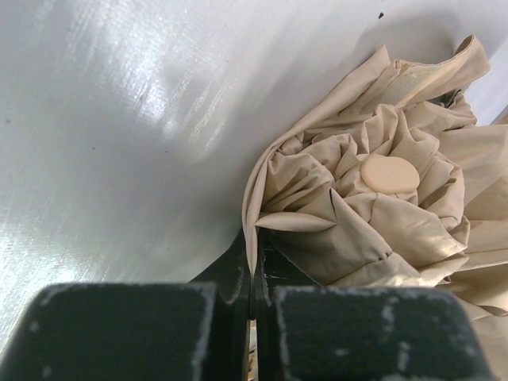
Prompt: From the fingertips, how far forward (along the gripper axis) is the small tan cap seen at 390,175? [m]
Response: 0.021 m

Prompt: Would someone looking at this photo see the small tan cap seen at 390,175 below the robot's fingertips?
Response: no

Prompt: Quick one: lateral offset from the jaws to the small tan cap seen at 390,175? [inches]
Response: right: 2.7 in

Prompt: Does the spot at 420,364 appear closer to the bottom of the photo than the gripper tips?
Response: yes

